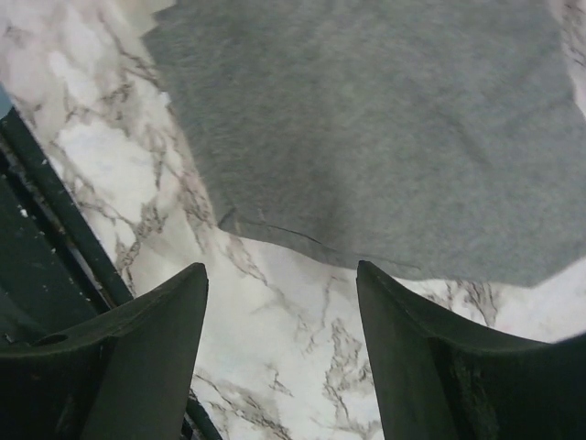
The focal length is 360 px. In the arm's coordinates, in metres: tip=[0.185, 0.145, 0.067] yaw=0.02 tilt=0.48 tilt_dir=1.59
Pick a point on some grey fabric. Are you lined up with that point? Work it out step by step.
Grey fabric: at (404, 135)
Spot straight below the gripper: (283, 218)
Offset right in the image ≈ 0.062 m
Offset up in the image ≈ 0.046 m
Image right, in the arm's axes = (cos(yaw), sin(yaw)) = (cos(0.02), sin(0.02)) = (1.000, 0.020)
Image up, in the arm's axes = (-sin(yaw), cos(yaw)) = (-0.020, 1.000)
Move = offset right × image right + offset up × image up = 0.062 × (1.000, 0.020) + 0.046 × (-0.020, 1.000) = (0.061, 0.047) m
Target = tip + move = (0.185, 0.145) + (0.061, 0.047) = (0.246, 0.192) m
Distance to move = √(0.061² + 0.047²) = 0.077 m
Lined up (within 0.02 m)? 0.077 ≥ 0.02, so no
